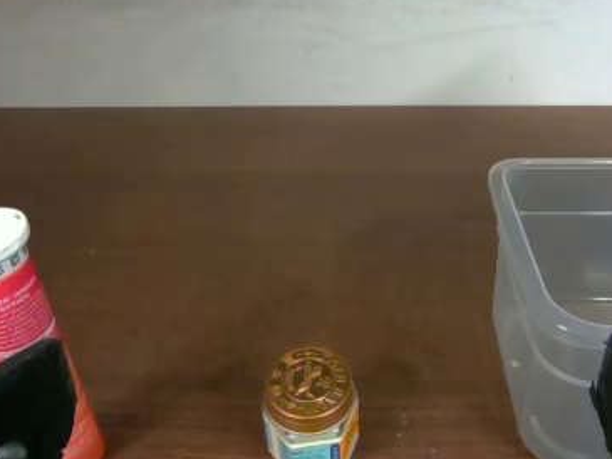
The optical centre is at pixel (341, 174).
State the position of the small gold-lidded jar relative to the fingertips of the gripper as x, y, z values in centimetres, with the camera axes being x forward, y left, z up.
(14.2, 1.2, -6.2)

